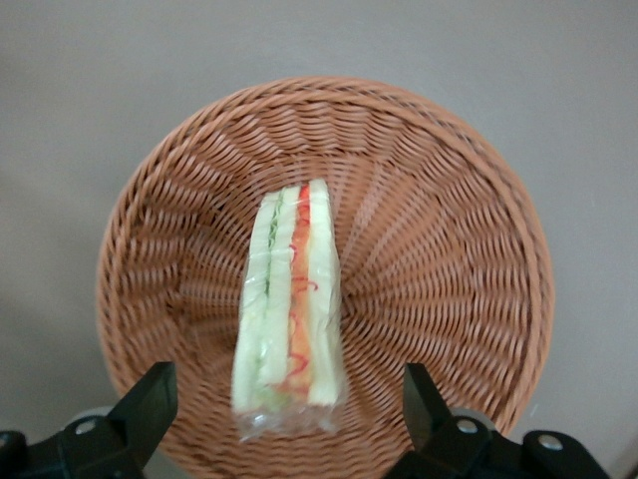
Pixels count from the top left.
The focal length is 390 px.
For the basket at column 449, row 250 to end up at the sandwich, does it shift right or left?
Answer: left
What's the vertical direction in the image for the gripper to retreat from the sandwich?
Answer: down
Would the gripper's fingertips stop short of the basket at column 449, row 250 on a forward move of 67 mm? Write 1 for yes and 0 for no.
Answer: 1
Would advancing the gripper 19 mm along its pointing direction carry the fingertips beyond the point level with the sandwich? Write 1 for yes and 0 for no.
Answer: 0
